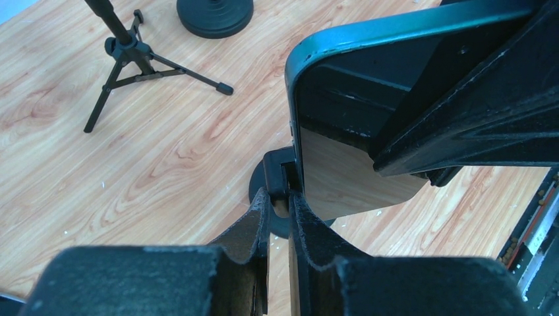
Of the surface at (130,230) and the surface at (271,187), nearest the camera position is the surface at (271,187).
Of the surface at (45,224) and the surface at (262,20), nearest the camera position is the surface at (45,224).
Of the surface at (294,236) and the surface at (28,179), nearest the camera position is the surface at (294,236).
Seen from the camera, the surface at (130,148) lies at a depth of 35.7 centimeters.
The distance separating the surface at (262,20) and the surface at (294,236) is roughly 41.2 centimeters.
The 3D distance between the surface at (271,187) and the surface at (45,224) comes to 34.0 centimeters.
